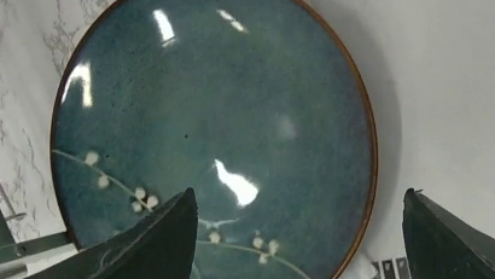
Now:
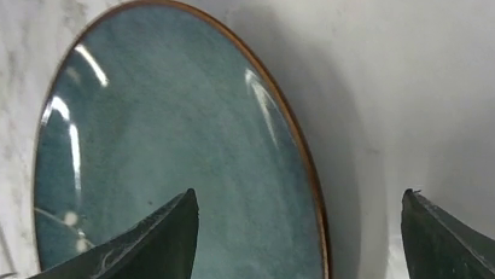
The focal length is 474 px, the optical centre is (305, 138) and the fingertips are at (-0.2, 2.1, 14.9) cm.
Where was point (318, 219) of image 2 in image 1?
[368, 121]
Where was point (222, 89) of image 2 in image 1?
[274, 40]
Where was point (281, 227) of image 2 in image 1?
[326, 137]
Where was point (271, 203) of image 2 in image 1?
[315, 121]
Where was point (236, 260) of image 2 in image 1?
[277, 168]
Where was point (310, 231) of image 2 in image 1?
[358, 132]
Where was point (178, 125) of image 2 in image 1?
[220, 69]
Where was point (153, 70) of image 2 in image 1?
[198, 27]
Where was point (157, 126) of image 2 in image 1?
[197, 71]
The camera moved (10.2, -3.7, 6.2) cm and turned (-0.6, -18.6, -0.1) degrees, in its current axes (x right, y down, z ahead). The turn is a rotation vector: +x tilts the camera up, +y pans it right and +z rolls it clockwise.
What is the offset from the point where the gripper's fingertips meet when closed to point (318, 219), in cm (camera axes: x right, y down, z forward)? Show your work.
In image 1: (368, 121)
Lens distortion: small
With the camera's turn undone = (368, 121) rotated by (0.6, 18.6, 0.1) degrees = (538, 114)
Disparity in x = 538 - 318 = 220 px
Pixels from centre = 538 - 305 = 233 px
Depth = (focal length * move right - pixels from centre * move ahead) / disparity = (474 * 10.2 - 233 * 6.2) / 220 = (4834.8 - 1444.6) / 220 = 3390.2 / 220 = 15.4 cm
Right of the camera = (x - centre x) * depth / focal length = (318 - 305) * 15.4 / 474 = 0.4 cm
Down from the camera = (y - centre y) * depth / focal length = (219 - 138) * 15.4 / 474 = 2.6 cm
Offset = (right, down, depth) - fingertips = (0.4, 2.6, 15.4) - (-0.2, 2.1, 14.9) = (0.6, 0.5, 0.5) cm
Would the fingertips close on that exact spot? yes
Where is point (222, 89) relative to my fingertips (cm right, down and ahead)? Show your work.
In image 1: (274, 40)
Lens distortion: small
With the camera's turn undone = (274, 40) rotated by (0.6, 18.6, 0.1) degrees = (431, 32)
Disparity in x = 431 - 222 = 209 px
Pixels from centre = 431 - 305 = 126 px
Depth = (focal length * move right - pixels from centre * move ahead) / disparity = (474 * 10.2 - 126 * 6.2) / 209 = (4834.8 - 781.2) / 209 = 4053.6 / 209 = 19.4 cm
Right of the camera = (x - centre x) * depth / focal length = (222 - 305) * 19.4 / 474 = -3.4 cm
Down from the camera = (y - centre y) * depth / focal length = (89 - 138) * 19.4 / 474 = -2.0 cm
Offset = (right, down, depth) - fingertips = (-3.4, -2.0, 19.4) - (-0.2, 2.1, 14.9) = (-3.2, -4.1, 4.5) cm
Would the fingertips close on that exact spot? no
